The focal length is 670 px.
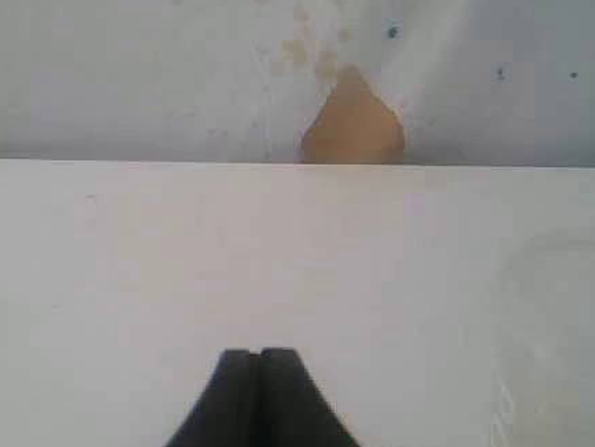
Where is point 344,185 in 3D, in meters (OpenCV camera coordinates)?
(0.044, -0.035, 0.636)

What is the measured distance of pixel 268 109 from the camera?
2.335 feet

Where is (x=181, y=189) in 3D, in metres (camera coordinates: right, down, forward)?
(-0.107, -0.031, 0.618)

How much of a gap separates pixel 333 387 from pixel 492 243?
0.716ft

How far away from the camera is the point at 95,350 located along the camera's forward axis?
40.7 centimetres

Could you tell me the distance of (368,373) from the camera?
0.397 meters

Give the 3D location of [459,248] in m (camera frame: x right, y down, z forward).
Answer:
(0.125, 0.019, 0.533)

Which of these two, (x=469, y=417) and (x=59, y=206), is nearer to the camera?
(x=469, y=417)

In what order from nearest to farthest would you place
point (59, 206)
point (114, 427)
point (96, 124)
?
point (114, 427) → point (59, 206) → point (96, 124)

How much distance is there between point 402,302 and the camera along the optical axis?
46.3 cm

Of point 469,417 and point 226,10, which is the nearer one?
point 469,417

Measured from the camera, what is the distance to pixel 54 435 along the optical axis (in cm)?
34.5

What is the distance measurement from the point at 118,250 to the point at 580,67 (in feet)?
1.627

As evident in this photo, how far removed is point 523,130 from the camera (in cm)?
73.6

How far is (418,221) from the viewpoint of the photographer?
57.2cm

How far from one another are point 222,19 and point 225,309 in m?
0.336

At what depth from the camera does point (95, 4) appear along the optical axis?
647mm

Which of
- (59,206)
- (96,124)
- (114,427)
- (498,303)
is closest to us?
(114,427)

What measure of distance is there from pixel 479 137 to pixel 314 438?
27.16 inches

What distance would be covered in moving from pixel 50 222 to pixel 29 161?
0.155 meters

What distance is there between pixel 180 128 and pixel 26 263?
271 millimetres

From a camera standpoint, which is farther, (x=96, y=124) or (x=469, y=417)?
(x=96, y=124)

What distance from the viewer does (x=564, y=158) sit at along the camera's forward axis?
2.472 ft
